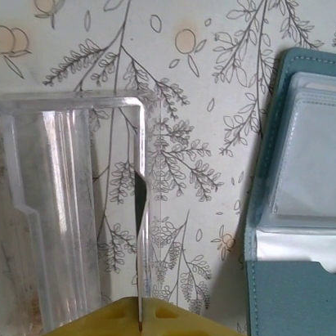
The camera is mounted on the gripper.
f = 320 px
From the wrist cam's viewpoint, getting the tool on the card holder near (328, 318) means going down.
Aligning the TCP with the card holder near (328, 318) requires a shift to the right.
